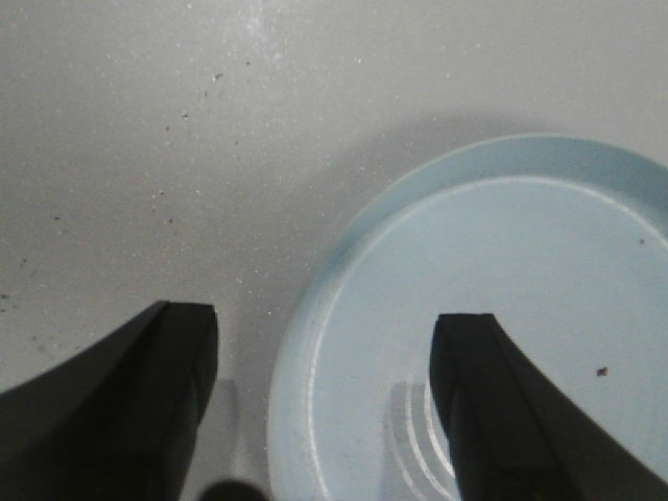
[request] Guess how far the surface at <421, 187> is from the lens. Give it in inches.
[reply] around 7.1 in
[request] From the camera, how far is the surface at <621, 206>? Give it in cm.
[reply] around 19.2 cm
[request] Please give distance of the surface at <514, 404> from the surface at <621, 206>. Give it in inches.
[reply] around 5.4 in
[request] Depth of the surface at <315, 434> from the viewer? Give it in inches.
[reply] around 6.8 in
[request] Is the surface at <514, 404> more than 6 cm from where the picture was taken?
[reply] yes
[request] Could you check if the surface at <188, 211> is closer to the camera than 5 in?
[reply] no
